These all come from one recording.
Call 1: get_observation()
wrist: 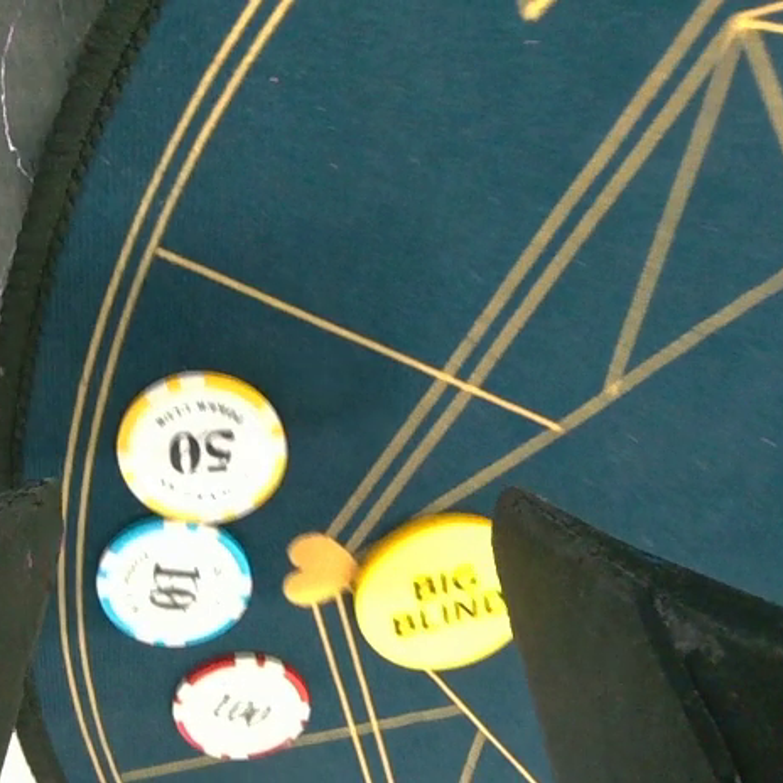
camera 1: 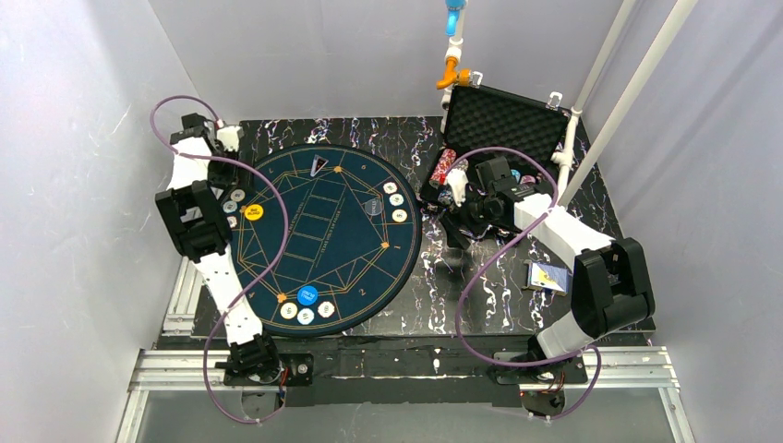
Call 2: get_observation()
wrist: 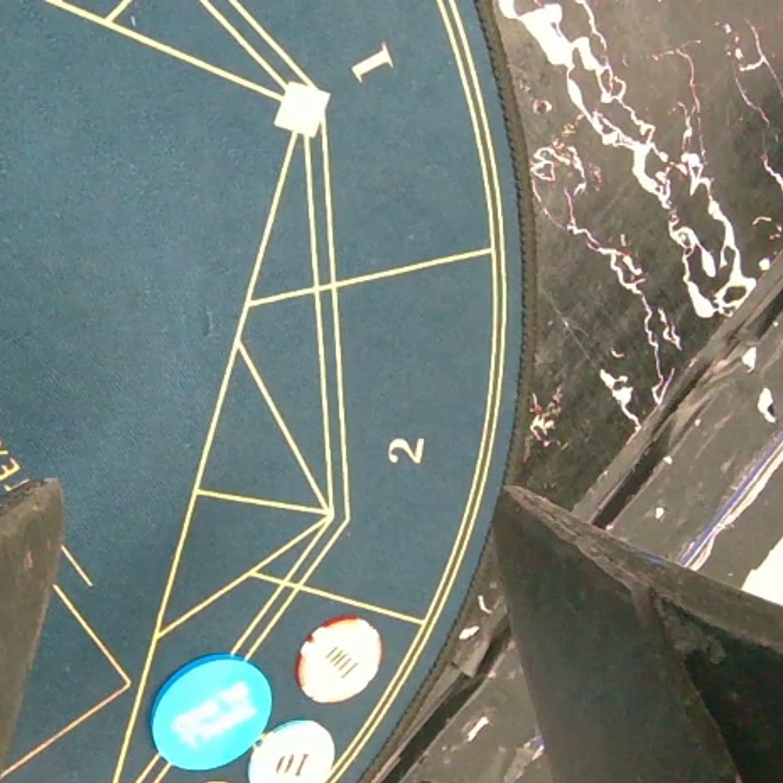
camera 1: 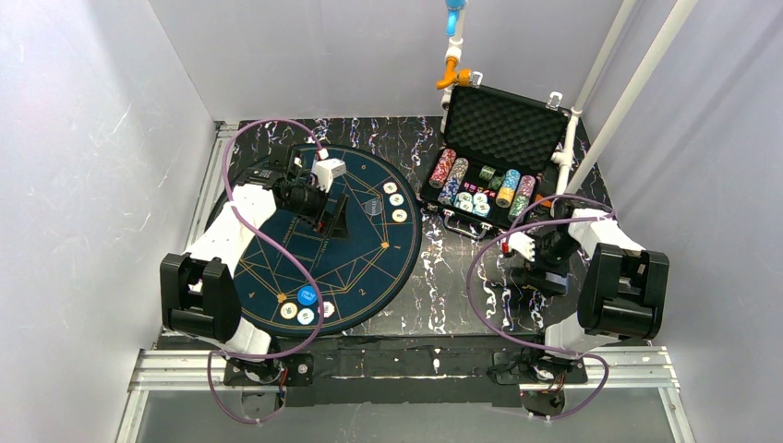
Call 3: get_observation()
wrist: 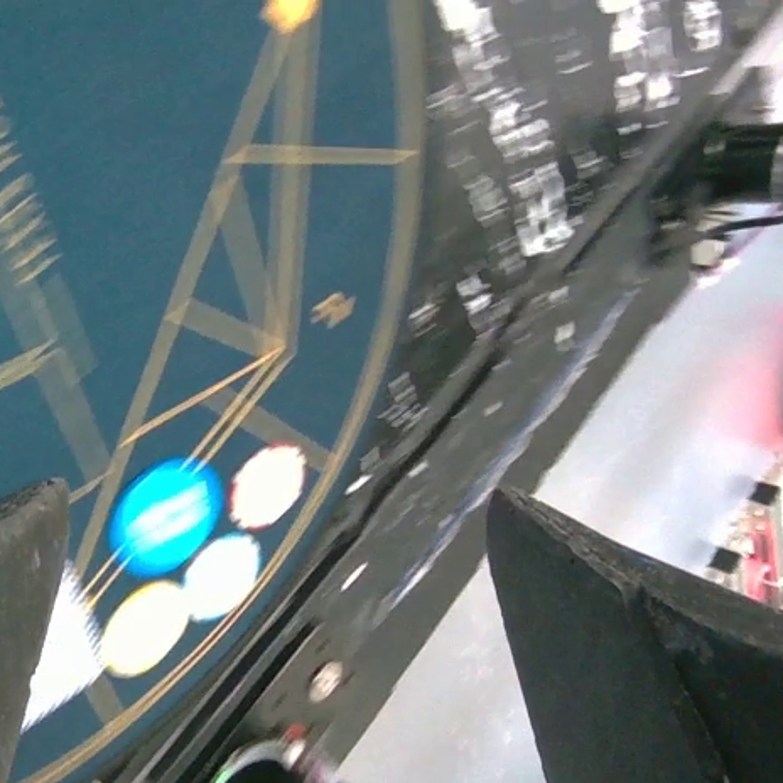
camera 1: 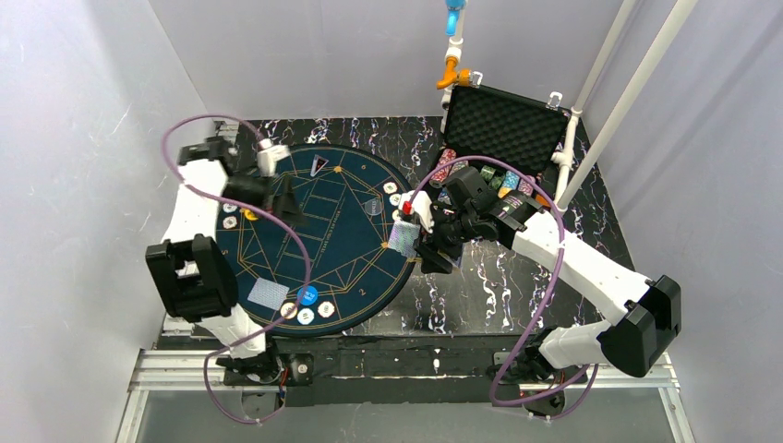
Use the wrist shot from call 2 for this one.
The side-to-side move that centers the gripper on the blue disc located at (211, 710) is three centimetres to the left.
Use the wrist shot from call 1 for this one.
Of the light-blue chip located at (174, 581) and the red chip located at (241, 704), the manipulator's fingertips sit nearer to the light-blue chip.
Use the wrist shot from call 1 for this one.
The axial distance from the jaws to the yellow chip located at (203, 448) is two centimetres.
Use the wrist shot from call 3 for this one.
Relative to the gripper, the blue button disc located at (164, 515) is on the left.
